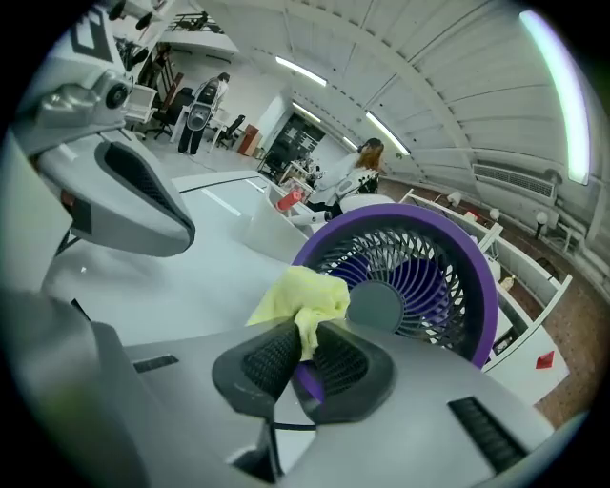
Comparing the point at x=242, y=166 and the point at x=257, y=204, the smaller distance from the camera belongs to the point at x=257, y=204.
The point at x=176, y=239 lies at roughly 7.2 centimetres from the camera.
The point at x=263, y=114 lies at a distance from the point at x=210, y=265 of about 559.4 centimetres.
